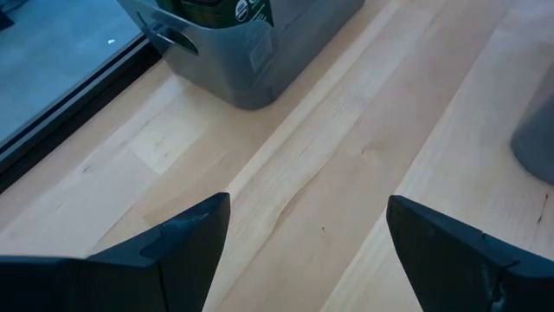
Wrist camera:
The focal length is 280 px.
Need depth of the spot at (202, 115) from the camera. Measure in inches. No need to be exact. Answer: 9 in
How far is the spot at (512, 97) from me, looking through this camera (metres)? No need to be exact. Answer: 0.20 m
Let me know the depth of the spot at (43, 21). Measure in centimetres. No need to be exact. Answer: 188 cm
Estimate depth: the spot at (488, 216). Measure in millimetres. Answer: 165 mm
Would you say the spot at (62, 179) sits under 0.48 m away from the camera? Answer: yes
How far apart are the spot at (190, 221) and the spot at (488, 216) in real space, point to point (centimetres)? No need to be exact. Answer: 17 cm
